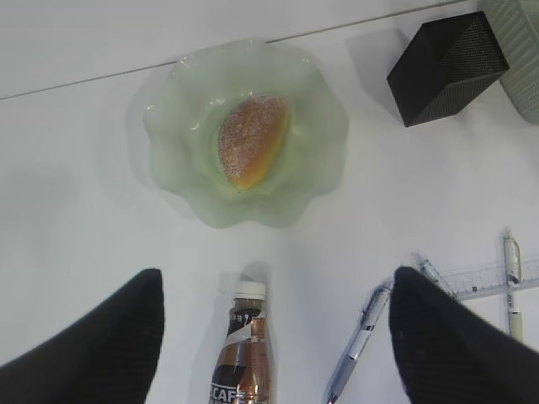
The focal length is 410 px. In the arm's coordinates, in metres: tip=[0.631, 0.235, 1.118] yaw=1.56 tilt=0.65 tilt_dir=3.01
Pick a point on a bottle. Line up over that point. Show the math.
Bottle: pixel (240, 380)
Spot straight below the gripper: (245, 302)
Offset right in the picture ≈ -0.004 m
Offset up in the picture ≈ -0.068 m
Picture right, in the arm's axes = (cos(yaw), sin(yaw)) = (cos(1.56), sin(1.56)) = (0.011, 1.000)
Picture up, in the arm's axes = (-sin(yaw), cos(yaw)) = (-1.000, 0.011)
Move = offset right × picture right + offset up × picture up = -0.004 × (0.011, 1.000) + (-0.068) × (-1.000, 0.011) = (0.068, -0.005) m
New position = tip + move = (0.631, 0.235) + (0.068, -0.005) = (0.699, 0.230) m
Length of the move = √(0.068² + (-0.005)²) = 0.068 m
Lined up before the move (within 0.02 m)? 0.068 ≥ 0.02, so no
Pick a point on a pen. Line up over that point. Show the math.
Pen: pixel (376, 300)
Spot straight below the gripper: (245, 302)
Offset right in the picture ≈ 0.144 m
Offset up in the picture ≈ 0.003 m
Picture right, in the arm's axes = (cos(yaw), sin(yaw)) = (cos(1.56), sin(1.56)) = (0.011, 1.000)
Picture up, in the arm's axes = (-sin(yaw), cos(yaw)) = (-1.000, 0.011)
Move = offset right × picture right + offset up × picture up = 0.144 × (0.011, 1.000) + 0.003 × (-1.000, 0.011) = (-0.001, 0.144) m
New position = tip + move = (0.631, 0.235) + (-0.001, 0.144) = (0.630, 0.379) m
Length of the move = √((-0.001)² + 0.144²) = 0.144 m
Lined up before the move (within 0.02 m)? 0.144 ≥ 0.02, so no
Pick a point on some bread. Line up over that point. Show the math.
Bread: pixel (251, 130)
Spot straight below the gripper: (245, 302)
Offset right in the picture ≈ 0.001 m
Offset up in the picture ≈ 0.170 m
Picture right, in the arm's axes = (cos(yaw), sin(yaw)) = (cos(1.56), sin(1.56)) = (0.011, 1.000)
Picture up, in the arm's axes = (-sin(yaw), cos(yaw)) = (-1.000, 0.011)
Move = offset right × picture right + offset up × picture up = 0.001 × (0.011, 1.000) + 0.170 × (-1.000, 0.011) = (-0.170, 0.003) m
New position = tip + move = (0.631, 0.235) + (-0.170, 0.003) = (0.461, 0.238) m
Length of the move = √((-0.170)² + 0.003²) = 0.170 m
Lined up before the move (within 0.02 m)? 0.170 ≥ 0.02, so no
